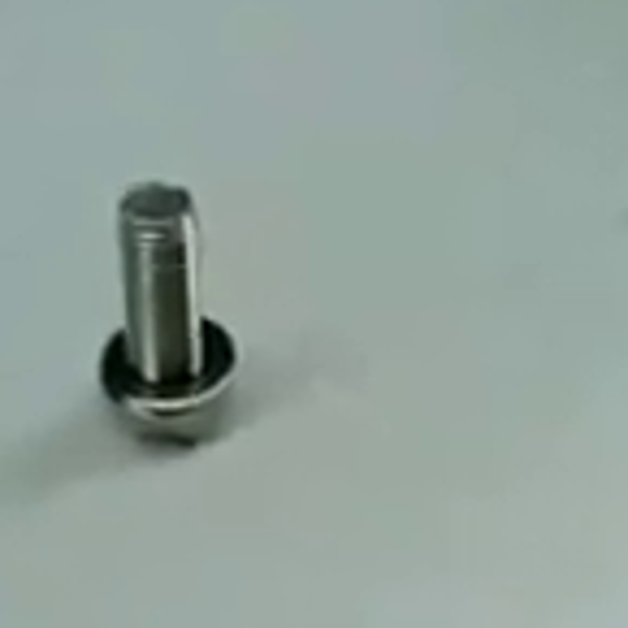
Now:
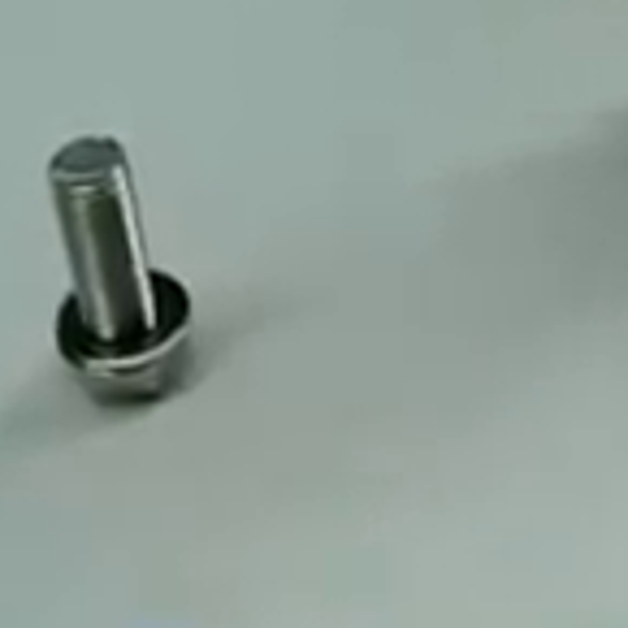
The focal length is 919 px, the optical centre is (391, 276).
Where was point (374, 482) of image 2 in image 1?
[403, 546]
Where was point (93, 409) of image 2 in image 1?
[130, 447]
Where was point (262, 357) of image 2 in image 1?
[302, 411]
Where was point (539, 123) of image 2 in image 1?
[579, 207]
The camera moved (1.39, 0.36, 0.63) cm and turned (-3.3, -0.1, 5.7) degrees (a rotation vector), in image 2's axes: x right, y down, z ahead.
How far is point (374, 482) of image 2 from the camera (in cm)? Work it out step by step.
Same point in image 1: (403, 546)
Lens distortion: too large to triangulate
Depth: about 22.2 cm
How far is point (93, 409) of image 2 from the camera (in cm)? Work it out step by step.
Same point in image 1: (130, 447)
Lens distortion: too large to triangulate
Depth: about 23.5 cm
